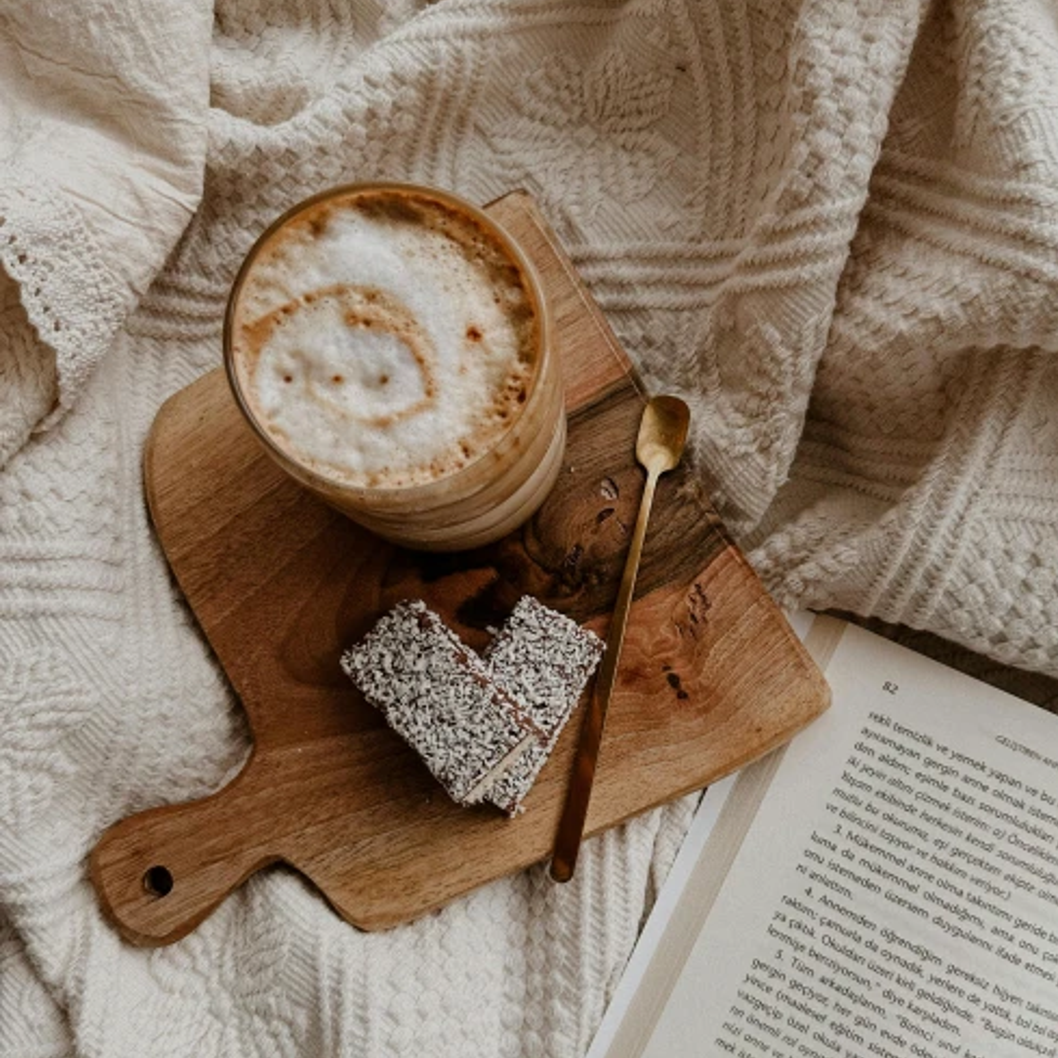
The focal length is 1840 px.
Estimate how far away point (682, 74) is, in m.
0.562
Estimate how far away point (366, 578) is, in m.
0.552
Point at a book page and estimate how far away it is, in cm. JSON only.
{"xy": [857, 1004], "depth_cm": 54.8}
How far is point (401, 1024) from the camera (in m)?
0.537
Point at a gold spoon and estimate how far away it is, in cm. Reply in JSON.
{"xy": [654, 466], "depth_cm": 55.0}
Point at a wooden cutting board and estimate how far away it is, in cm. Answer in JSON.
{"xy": [351, 576], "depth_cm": 55.2}
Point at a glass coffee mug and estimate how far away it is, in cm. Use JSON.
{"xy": [399, 364], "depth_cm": 47.7}
